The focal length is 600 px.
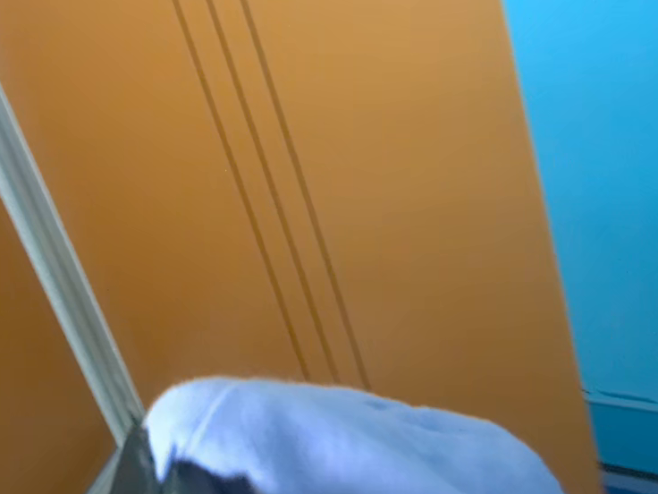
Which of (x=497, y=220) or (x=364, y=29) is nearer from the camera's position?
(x=364, y=29)

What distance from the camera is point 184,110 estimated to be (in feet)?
2.051

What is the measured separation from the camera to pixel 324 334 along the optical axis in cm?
73.5

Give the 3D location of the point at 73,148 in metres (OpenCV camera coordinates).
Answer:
(-0.329, -0.115, 0.727)

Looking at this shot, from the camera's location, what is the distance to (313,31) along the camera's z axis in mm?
527

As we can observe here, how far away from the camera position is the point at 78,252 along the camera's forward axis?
33.42 inches

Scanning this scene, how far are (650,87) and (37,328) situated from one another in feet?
2.565

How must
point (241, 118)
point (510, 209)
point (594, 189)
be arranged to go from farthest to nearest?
point (241, 118), point (510, 209), point (594, 189)

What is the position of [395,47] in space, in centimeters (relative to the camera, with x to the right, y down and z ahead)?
(5.3, -15.6, 51.3)

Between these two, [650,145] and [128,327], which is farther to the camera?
[128,327]

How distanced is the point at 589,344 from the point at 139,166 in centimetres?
47.1

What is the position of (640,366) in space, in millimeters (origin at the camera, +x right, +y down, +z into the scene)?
(239, 81, 605)

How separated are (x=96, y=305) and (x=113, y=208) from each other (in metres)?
0.202

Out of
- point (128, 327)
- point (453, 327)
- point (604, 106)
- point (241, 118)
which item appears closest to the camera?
point (604, 106)

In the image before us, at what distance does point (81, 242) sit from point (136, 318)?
0.132 meters

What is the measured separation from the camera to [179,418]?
0.094m

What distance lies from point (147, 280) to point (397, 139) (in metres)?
0.420

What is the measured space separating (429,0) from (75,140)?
0.466 m

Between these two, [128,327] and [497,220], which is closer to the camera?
[497,220]

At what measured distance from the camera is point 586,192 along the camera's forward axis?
53.2cm

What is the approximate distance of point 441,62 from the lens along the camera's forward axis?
50.9 cm

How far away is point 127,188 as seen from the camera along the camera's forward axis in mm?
729

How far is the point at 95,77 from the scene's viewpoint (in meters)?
0.645
